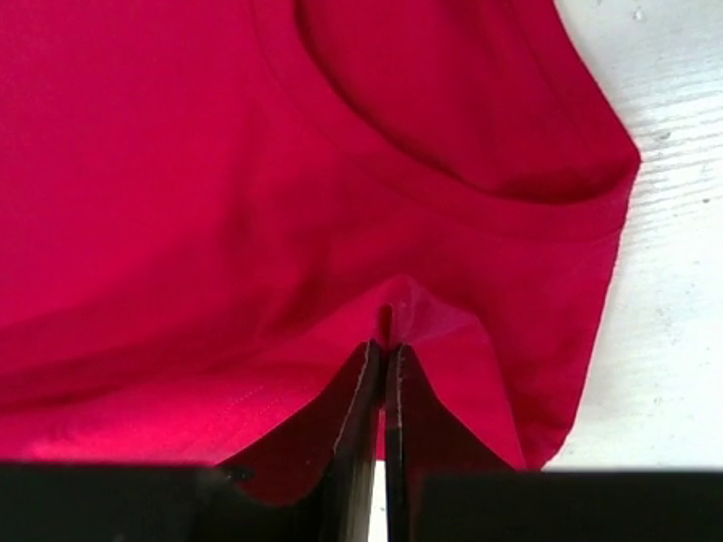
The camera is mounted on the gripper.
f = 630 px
Q1. What's the distance to the spot at pixel (102, 60) from the camera position? Give it in meters. Tell me briefly.
A1. Maybe 0.247 m.

Q2. Compare the depth of the spot at pixel (396, 242) and the spot at pixel (123, 320); which is closer to the camera? Tell me briefly.
A2. Looks like the spot at pixel (396, 242).

Q3. Give me the range from the camera to the spot at pixel (226, 2). Give it in meters. Answer in a sentence.
A3. Its depth is about 0.223 m.

Q4. Which is the far one, the spot at pixel (68, 300) or the spot at pixel (484, 283)? Tell me briefly.
A4. The spot at pixel (68, 300).

Q5. How far is the spot at pixel (68, 300) away from the spot at pixel (102, 60)? Give it in meters. Tell me briefly.
A5. Looks like 0.120 m.

Q6. How far is the spot at pixel (486, 525) from me, looking through this camera? Give it in meters. Tell me briefly.
A6. 0.031 m from the camera.

